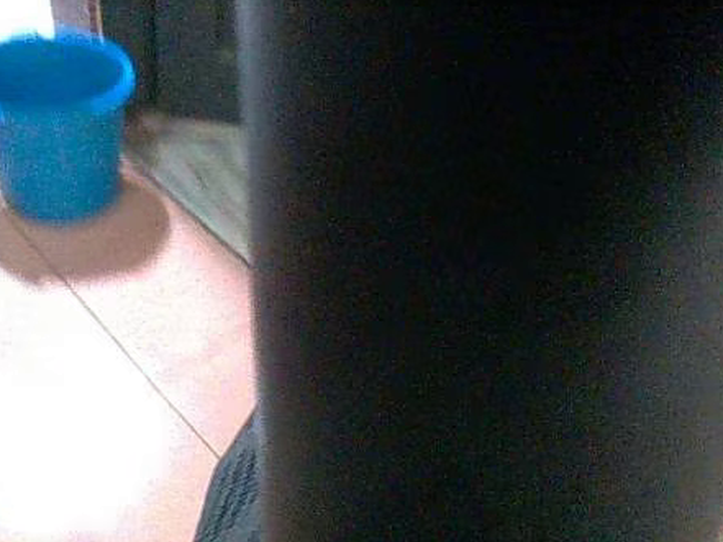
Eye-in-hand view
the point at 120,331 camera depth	98.2 cm
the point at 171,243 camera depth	113.3 cm
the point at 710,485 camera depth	6.7 cm
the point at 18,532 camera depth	76.2 cm
